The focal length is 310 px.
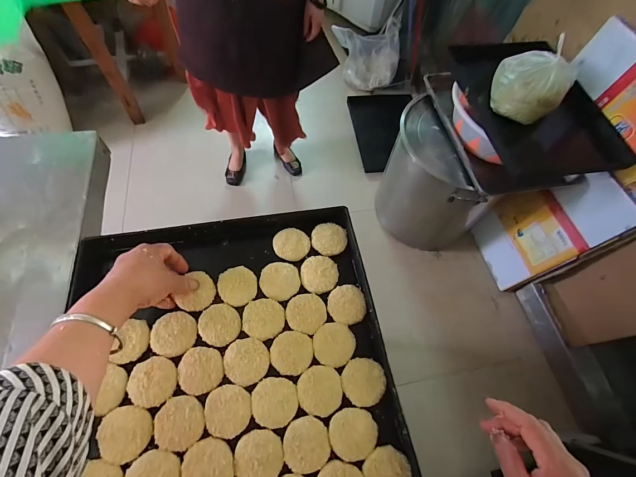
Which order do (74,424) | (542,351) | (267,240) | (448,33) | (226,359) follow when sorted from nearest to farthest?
(74,424) → (226,359) → (267,240) → (542,351) → (448,33)

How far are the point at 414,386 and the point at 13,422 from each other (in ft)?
4.98

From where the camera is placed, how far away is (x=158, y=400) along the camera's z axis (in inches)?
15.62

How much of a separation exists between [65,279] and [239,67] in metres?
0.86

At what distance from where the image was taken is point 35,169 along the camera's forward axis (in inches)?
19.60

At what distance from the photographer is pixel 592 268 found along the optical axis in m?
1.11

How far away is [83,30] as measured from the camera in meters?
1.26

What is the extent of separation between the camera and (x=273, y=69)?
3.511 feet

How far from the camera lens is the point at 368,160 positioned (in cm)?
165.5

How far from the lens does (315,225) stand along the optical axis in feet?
1.75

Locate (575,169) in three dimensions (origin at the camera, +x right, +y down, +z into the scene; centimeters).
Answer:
(88.0, -23.7, 107.5)

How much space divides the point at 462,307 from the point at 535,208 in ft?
1.66

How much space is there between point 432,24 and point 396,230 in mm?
1447

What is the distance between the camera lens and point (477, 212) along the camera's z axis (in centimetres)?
133.2

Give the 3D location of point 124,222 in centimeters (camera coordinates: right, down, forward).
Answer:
(-86.9, -7.4, 141.4)

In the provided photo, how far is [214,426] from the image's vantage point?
388mm

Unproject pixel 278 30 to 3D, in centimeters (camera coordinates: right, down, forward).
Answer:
(-11.9, -63.4, 95.8)

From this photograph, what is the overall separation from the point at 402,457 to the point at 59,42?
212.6cm

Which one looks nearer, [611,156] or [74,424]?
[74,424]

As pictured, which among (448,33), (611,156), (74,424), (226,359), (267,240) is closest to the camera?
(74,424)

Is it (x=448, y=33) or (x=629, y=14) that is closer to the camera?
(x=629, y=14)

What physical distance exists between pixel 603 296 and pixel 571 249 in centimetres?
18.0

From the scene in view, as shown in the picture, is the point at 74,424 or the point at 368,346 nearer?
the point at 74,424
